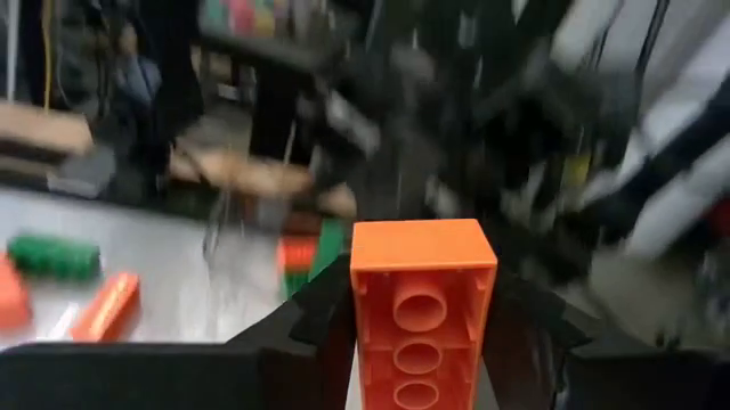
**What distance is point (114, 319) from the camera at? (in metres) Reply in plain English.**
In this image, the depth of point (114, 319) is roughly 0.306m.

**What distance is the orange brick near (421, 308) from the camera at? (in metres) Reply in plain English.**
In this image, the depth of the orange brick near (421, 308) is roughly 0.085m.

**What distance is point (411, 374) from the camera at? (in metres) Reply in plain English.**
In this image, the depth of point (411, 374) is roughly 0.096m.

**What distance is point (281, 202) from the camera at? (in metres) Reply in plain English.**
In this image, the depth of point (281, 202) is roughly 0.528m.

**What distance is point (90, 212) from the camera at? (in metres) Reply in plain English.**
In this image, the depth of point (90, 212) is roughly 0.413m.

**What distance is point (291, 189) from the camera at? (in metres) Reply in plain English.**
In this image, the depth of point (291, 189) is roughly 0.553m.

